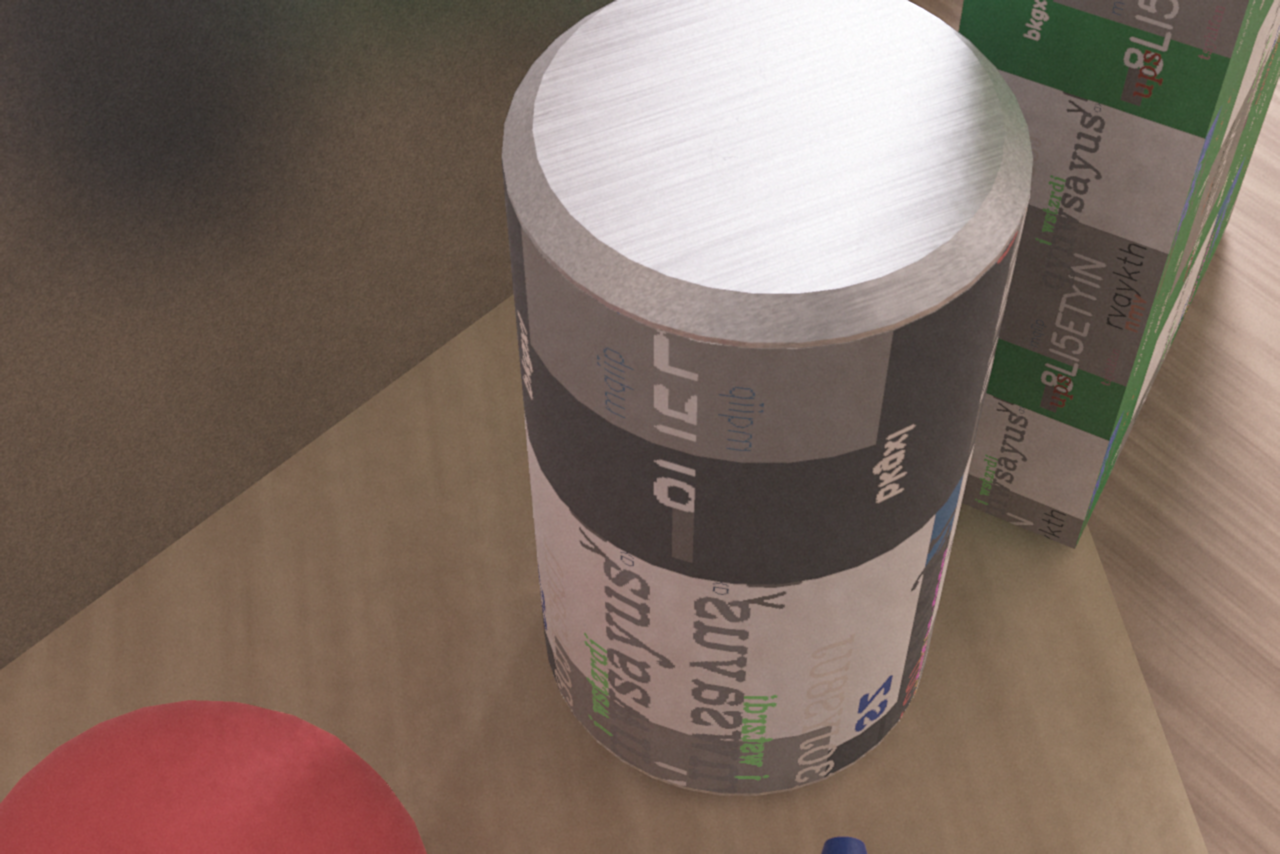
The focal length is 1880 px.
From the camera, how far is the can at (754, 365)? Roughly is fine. About 22 centimeters from the camera.
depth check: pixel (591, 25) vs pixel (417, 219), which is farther Pixel (417, 219) is further.
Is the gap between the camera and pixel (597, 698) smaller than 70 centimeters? yes
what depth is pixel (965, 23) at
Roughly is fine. Pixel (965, 23) sits about 26 centimeters away.
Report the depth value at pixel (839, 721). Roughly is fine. It's 29 centimeters away.
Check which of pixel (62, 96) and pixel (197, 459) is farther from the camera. Pixel (197, 459), it's more distant.
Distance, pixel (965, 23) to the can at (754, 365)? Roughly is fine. It comes to 7 centimeters.
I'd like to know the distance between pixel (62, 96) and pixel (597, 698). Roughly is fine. Straight line: 12 centimeters.
